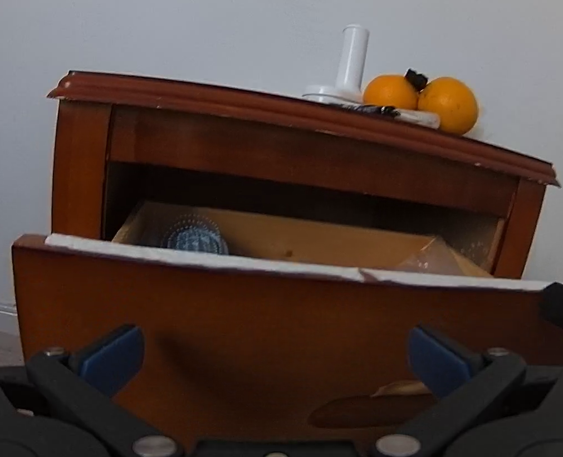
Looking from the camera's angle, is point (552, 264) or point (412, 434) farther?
point (552, 264)

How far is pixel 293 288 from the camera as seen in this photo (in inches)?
6.06

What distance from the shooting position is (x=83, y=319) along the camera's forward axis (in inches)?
5.74

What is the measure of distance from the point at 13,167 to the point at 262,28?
1.695ft

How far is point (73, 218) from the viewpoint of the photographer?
0.31m

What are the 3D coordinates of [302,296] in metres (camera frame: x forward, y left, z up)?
(0.155, -0.008, -0.026)

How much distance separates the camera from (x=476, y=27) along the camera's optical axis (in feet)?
2.29

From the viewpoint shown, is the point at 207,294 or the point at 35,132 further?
the point at 35,132

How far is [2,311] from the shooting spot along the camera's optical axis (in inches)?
26.57

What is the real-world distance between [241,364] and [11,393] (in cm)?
9.8

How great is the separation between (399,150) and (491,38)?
59.5cm

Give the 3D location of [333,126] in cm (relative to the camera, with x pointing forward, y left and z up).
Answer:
(30.8, -4.0, 7.8)

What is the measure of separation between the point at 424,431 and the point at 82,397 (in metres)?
0.07

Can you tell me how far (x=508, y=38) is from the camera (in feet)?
2.33

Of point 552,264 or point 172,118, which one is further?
point 552,264

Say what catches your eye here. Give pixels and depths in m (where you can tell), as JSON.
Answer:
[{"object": "brown wooden nightstand", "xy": [270, 139], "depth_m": 0.322}, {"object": "clear plastic bag", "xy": [432, 259]}]

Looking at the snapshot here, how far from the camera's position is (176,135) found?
0.31m

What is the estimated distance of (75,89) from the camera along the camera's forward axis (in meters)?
0.27
